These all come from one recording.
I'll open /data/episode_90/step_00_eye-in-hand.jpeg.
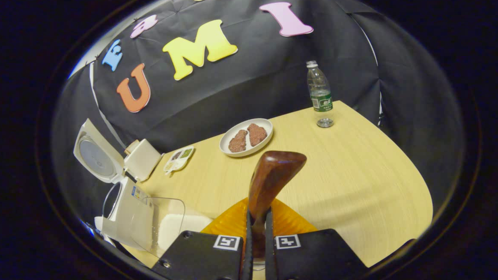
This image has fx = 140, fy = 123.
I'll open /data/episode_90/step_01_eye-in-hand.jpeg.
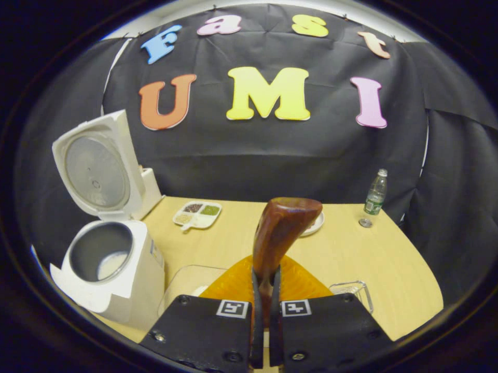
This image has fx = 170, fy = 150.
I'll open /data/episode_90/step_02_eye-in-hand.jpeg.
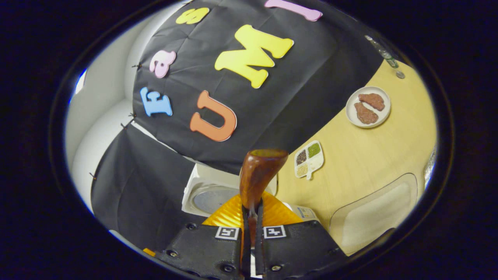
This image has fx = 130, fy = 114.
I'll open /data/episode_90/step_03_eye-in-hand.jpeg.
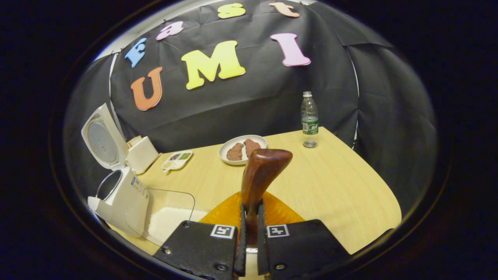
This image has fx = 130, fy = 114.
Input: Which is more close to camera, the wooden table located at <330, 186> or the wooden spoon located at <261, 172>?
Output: The wooden spoon, by the look of it.
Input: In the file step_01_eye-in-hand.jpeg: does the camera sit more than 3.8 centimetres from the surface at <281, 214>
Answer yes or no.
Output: Yes
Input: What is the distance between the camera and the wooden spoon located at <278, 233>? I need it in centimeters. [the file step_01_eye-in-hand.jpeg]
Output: 8.6 centimetres.
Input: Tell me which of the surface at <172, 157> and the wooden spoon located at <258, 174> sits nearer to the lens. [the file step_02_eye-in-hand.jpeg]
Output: the wooden spoon located at <258, 174>
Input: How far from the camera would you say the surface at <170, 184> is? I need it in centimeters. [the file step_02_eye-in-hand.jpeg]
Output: 86.2 centimetres, roughly.
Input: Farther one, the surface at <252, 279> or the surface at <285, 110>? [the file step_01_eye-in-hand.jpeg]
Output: That's the surface at <285, 110>.
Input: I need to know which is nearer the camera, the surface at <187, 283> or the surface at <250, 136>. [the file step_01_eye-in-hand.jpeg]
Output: That's the surface at <187, 283>.
